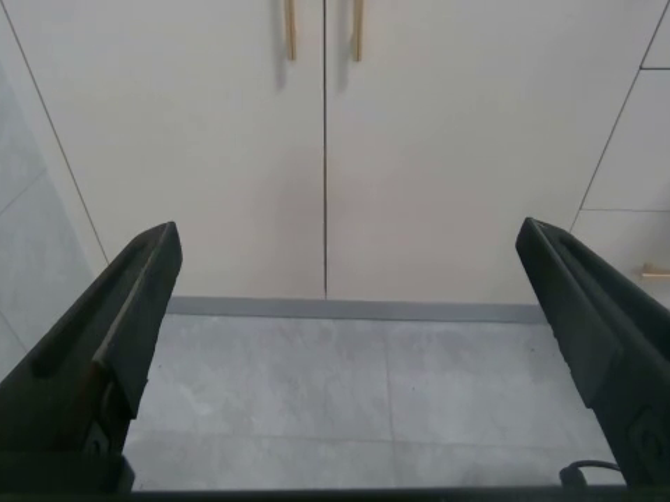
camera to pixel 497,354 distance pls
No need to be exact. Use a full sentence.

Looking through the camera, pixel 497,354 is about 36 in away.

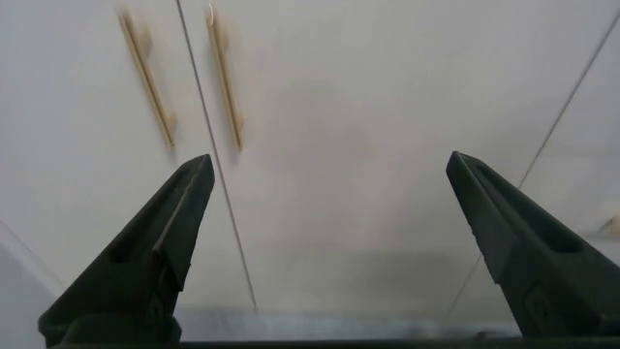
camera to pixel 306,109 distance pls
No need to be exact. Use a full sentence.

Looking through the camera, pixel 306,109 is about 14 in away.

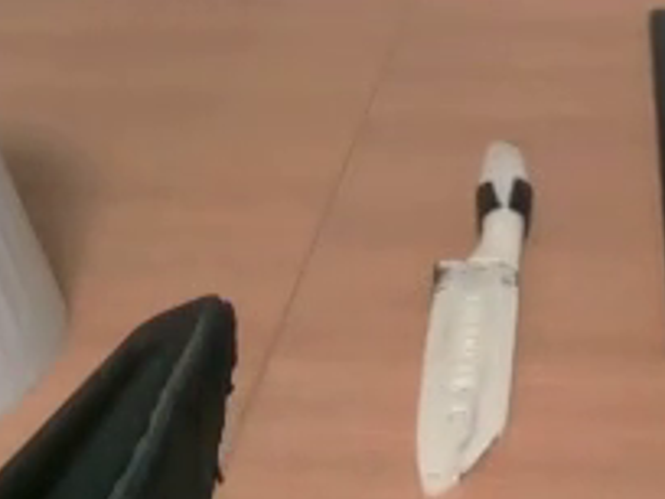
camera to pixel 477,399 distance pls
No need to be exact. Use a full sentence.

Looking through the camera, pixel 477,399 is about 17 in away.

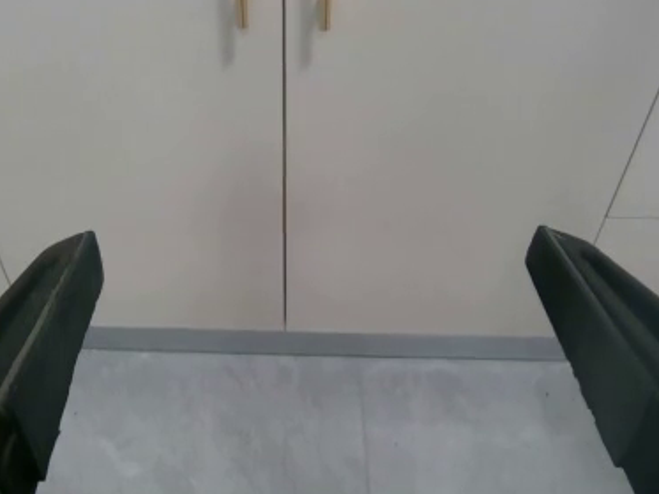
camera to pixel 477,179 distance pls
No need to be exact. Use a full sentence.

Looking through the camera, pixel 477,179 is about 28 in away.

